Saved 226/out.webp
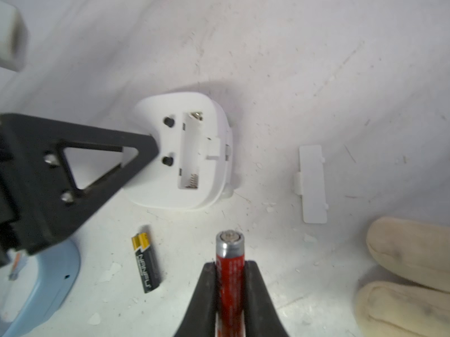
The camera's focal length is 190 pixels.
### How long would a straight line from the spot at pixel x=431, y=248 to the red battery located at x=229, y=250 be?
0.130 metres.

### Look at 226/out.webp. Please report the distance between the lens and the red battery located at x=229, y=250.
0.081 metres.

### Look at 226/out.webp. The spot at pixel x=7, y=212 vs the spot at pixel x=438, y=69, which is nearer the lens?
The spot at pixel x=7, y=212.

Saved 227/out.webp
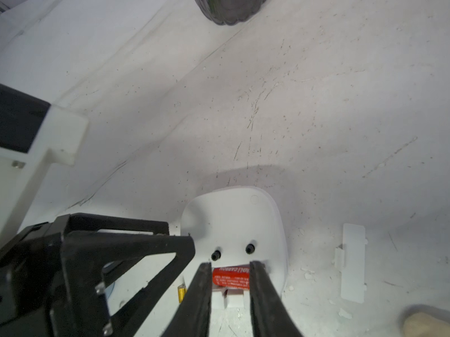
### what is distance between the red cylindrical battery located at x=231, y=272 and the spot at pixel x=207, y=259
0.025 metres.

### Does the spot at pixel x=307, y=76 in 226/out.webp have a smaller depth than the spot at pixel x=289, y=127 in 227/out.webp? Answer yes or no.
Yes.

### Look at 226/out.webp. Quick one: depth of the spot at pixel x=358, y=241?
0.138 metres.

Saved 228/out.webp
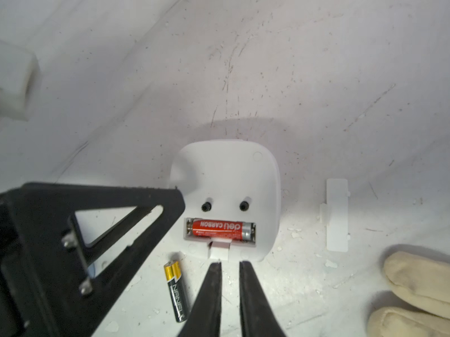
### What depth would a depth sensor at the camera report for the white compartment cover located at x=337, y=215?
0.163 metres.

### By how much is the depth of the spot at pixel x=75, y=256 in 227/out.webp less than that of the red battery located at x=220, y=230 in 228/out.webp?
0.056 metres.

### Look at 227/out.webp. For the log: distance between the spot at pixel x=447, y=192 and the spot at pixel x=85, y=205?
0.397 metres.

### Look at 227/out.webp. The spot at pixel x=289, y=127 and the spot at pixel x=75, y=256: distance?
0.192 metres.

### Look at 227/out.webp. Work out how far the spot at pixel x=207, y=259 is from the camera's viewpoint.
0.165 metres.

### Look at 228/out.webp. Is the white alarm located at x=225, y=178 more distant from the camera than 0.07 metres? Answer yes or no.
Yes.

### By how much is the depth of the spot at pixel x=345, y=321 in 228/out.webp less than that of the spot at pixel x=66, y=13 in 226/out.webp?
0.120 metres.

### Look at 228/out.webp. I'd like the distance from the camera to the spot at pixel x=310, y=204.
0.169 metres.

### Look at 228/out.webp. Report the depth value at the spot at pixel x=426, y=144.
0.151 metres.

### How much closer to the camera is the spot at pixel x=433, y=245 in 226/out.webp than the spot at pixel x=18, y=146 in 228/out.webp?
0.141 metres.

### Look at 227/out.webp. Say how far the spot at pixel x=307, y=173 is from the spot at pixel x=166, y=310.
0.200 metres.

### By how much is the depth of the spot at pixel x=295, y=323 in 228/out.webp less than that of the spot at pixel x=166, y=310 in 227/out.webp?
0.040 metres.

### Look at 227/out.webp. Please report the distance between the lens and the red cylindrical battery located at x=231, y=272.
0.150 metres.

